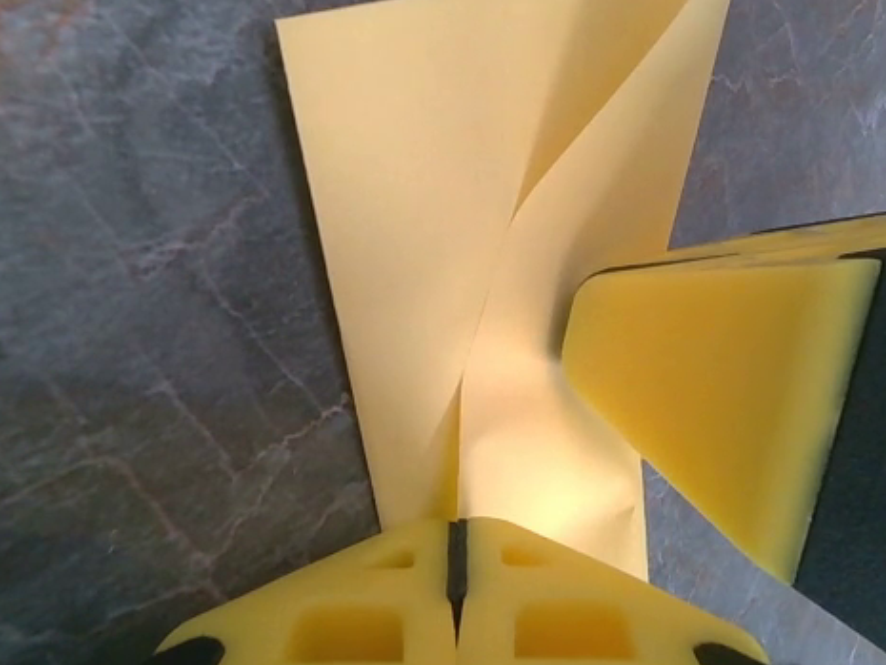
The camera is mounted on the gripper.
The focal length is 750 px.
Question: How much more forward travel do the fingers need to be level with the paper at x=500, y=130 (centimetres)? Just the number.
Answer: 2.0

Question: In the robot's wrist image, does the tool tip move up or down to aim at the paper at x=500, y=130?
Answer: up

Question: Tell me the sideways offset of the paper at x=500, y=130 relative to the end effector. (Unit: centimetres) Just the number. Count right as positive.
Answer: 0.5

